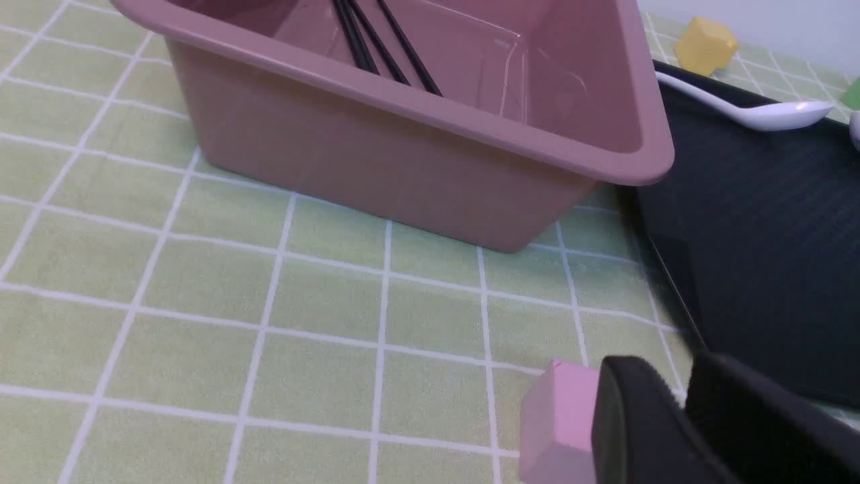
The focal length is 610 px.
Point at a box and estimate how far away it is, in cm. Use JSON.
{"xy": [404, 160], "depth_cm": 26.5}
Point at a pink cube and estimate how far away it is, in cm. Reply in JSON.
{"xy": [553, 423], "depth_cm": 22.4}
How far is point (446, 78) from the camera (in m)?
0.408
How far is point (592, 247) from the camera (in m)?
0.349
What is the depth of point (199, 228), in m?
0.273
